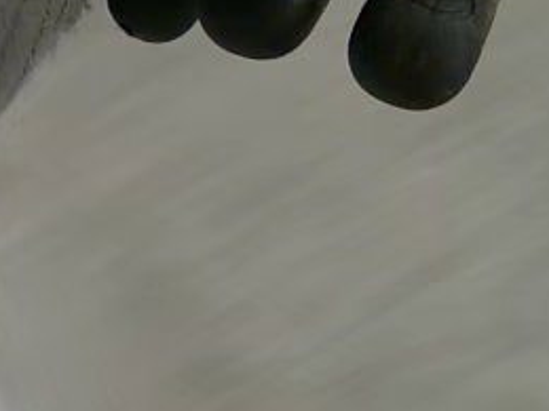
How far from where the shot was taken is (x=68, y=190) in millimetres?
554

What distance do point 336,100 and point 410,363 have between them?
0.559 feet

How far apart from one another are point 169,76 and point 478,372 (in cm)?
26.5

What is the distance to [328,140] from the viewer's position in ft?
1.760

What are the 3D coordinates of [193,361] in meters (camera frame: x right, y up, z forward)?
(-0.055, -0.102, 0.560)

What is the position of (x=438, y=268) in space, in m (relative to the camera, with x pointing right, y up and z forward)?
(0.099, -0.037, 0.541)

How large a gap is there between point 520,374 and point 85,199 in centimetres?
29.3

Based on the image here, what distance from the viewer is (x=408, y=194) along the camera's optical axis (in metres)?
0.537

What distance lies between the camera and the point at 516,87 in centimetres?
52.4

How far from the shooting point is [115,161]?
1.801 ft

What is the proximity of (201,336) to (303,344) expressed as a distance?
65mm

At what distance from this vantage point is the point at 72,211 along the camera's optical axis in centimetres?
55.5

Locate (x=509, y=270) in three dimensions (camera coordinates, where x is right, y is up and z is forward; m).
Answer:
(0.140, -0.038, 0.538)

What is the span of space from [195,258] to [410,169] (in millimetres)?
148

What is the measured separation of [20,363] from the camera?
570mm

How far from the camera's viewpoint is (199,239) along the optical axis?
21.67 inches

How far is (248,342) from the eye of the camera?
1.824ft

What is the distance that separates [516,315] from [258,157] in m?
0.182
